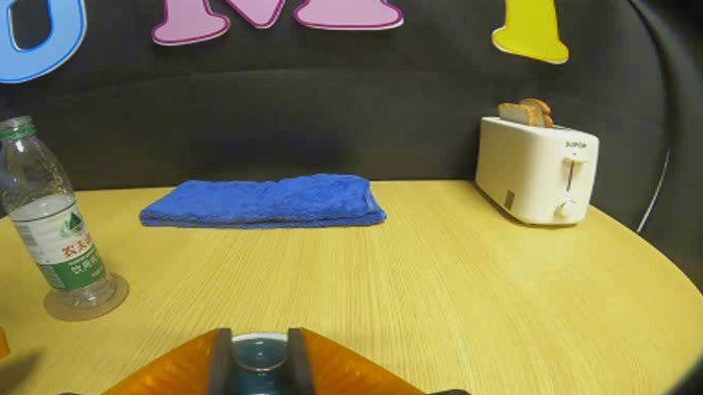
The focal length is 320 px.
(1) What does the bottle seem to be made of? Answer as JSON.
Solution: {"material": "plastic"}
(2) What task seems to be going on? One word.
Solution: Grasping
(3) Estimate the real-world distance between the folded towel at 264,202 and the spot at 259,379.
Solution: 33.1 centimetres.
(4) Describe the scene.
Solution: A light wooden table stands in front of a black backdrop decorated with colourful letters. On it are a clear bottle with a green and white label on a coaster, a folded blue towel, and a white toaster with bread in it. In the foreground, a gripper with orange fingers is around a dark blue-green cup-like object.
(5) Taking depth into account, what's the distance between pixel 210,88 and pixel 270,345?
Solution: 43.1 centimetres.
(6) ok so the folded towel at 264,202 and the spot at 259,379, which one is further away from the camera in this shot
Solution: The folded towel.
